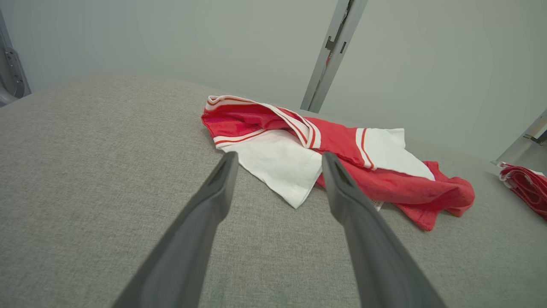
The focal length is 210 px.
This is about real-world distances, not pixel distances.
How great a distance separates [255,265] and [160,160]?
5.95 inches

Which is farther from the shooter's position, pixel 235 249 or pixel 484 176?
pixel 484 176

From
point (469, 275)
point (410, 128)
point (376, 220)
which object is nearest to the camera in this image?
point (376, 220)

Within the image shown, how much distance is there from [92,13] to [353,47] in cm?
80.1

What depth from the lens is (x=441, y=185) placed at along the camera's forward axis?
238mm

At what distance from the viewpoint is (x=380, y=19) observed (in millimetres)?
618

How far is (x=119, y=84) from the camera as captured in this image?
0.349 meters

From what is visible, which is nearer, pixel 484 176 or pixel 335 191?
pixel 335 191

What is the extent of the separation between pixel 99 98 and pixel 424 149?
0.634m

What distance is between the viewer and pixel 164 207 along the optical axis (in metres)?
0.190

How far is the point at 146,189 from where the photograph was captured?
0.200 m

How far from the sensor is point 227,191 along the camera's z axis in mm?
87

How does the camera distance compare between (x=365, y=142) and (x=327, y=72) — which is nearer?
(x=365, y=142)

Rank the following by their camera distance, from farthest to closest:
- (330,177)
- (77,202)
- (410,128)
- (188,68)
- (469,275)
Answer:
1. (410,128)
2. (188,68)
3. (469,275)
4. (77,202)
5. (330,177)

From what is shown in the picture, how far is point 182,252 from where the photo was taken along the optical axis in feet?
0.198

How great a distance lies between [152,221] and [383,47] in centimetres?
77.7

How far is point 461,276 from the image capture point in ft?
0.700

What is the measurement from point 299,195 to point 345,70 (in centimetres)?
61.1

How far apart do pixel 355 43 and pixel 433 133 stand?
1.776 feet

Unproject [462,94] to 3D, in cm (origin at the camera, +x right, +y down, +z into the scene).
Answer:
(71.8, -20.2, 76.2)

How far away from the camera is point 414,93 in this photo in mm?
756

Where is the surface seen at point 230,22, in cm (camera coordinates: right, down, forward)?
(-12.7, -37.5, 61.2)

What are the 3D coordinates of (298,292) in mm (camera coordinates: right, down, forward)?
(20, 119, 167)
